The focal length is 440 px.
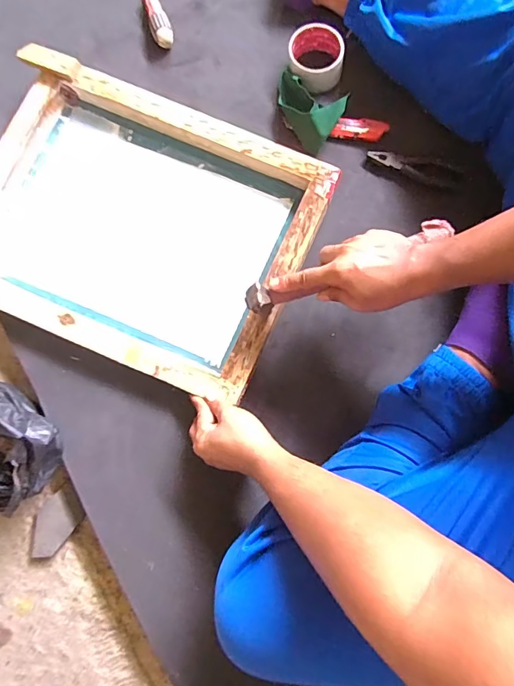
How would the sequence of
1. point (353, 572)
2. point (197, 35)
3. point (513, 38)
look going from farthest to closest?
point (197, 35), point (513, 38), point (353, 572)

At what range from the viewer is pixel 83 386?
666mm

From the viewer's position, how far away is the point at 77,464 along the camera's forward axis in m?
0.634

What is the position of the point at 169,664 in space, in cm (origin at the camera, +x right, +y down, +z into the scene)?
(-10.1, 40.4, 58.1)

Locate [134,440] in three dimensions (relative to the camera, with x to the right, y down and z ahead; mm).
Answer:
(-165, 138, 661)

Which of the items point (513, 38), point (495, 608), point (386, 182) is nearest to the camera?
point (495, 608)

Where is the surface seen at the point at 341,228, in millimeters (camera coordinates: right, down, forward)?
(137, -176, 645)

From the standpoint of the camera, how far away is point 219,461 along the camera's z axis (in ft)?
1.749

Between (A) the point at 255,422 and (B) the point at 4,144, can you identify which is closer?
(A) the point at 255,422

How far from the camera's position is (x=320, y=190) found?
0.610 meters

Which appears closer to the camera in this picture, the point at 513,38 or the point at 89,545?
the point at 513,38

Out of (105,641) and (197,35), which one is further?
(197,35)

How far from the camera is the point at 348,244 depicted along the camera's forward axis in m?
0.484

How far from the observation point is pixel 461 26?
515mm

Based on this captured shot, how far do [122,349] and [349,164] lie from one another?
1.408 ft

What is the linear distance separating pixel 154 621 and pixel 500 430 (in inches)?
19.44

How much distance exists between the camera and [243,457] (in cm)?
50.7

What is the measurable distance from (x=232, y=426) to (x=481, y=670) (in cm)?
33.9

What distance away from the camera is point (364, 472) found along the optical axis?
49.0 cm

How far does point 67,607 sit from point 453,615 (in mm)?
562

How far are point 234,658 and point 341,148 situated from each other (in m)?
0.668

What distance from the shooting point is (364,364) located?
24.56 inches

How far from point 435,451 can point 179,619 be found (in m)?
0.394
